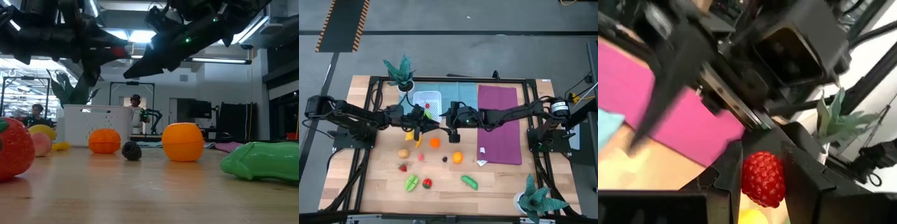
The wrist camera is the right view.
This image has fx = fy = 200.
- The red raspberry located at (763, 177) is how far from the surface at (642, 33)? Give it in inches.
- Somewhere around 5.6in.
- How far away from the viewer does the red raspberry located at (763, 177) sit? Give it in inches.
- It's roughly 3.4in from the lens.
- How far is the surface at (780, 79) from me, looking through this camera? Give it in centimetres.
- Around 16.5cm.
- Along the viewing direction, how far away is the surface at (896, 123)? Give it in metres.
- Roughly 2.898m.
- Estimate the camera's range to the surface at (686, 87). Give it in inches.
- Looks like 5.0in.
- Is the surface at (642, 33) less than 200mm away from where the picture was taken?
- Yes.
